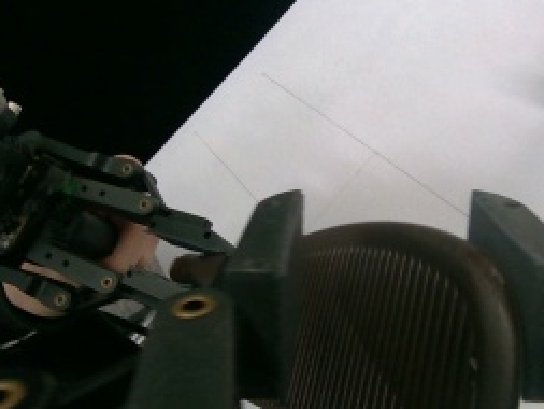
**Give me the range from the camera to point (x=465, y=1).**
It's roughly 14.2 inches from the lens.

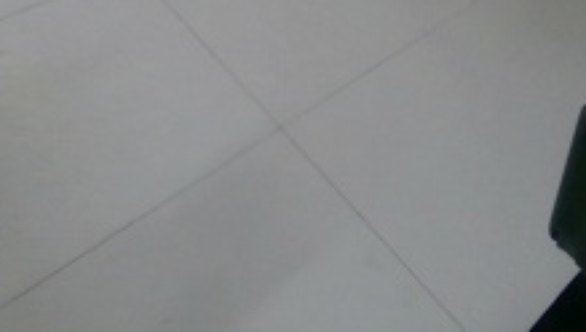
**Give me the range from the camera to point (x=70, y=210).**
It's roughly 7.0 inches from the lens.

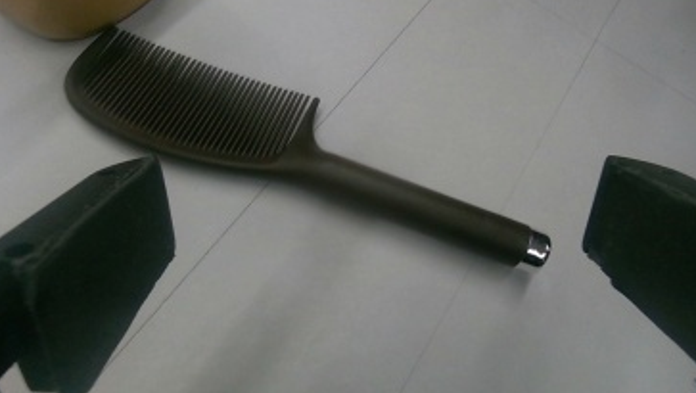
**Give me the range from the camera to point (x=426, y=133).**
It's roughly 8.0 inches from the lens.

